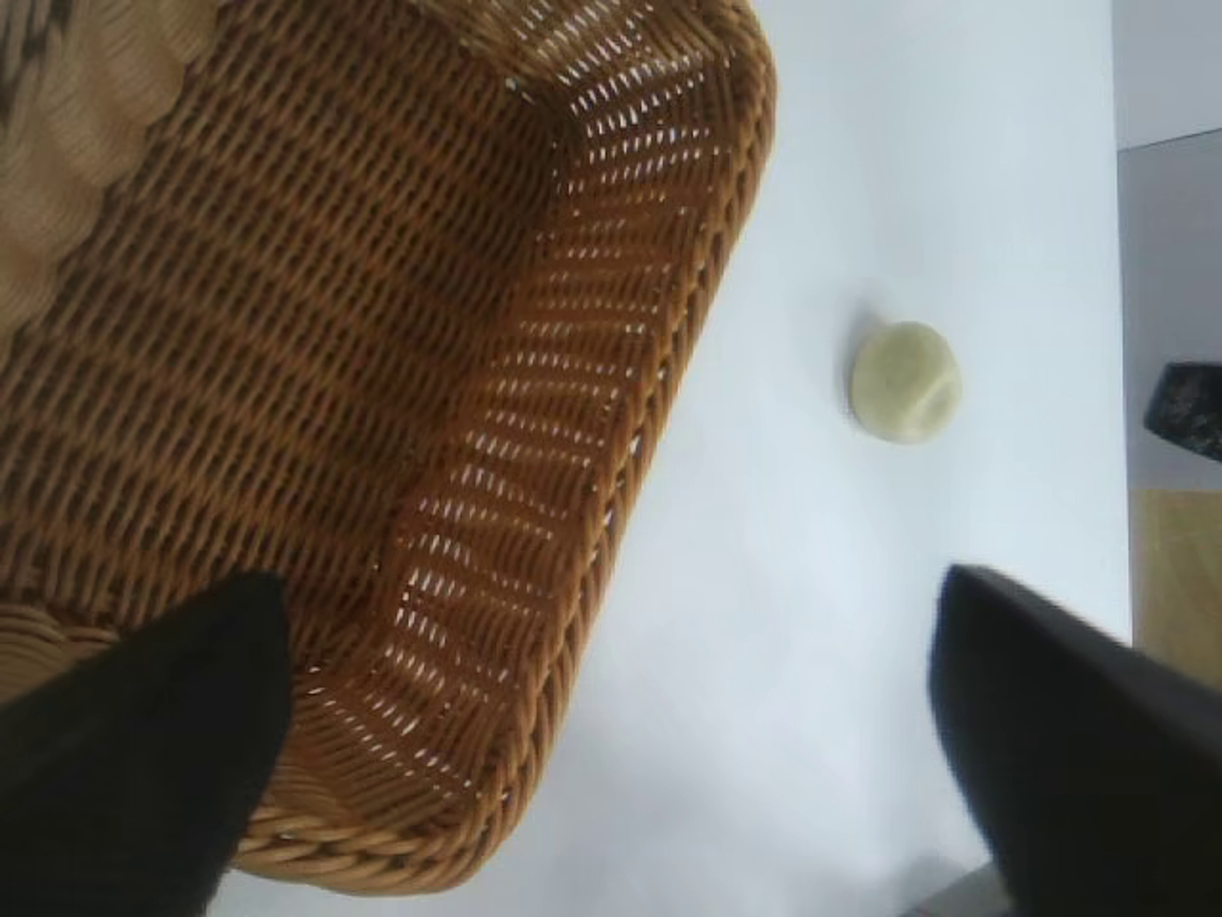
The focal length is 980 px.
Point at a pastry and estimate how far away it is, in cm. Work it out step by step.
Location: (904, 379)
Edges: (905, 323), (905, 442)
Size in pixels = 442 - 323 = 119 px
True size ≈ 6.1 cm
Distance = focal length * true size / size in pixels = 980 * 6.1 / 119 = 50.2 cm
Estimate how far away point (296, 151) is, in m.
0.305
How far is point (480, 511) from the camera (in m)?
0.314
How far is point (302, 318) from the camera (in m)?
0.306
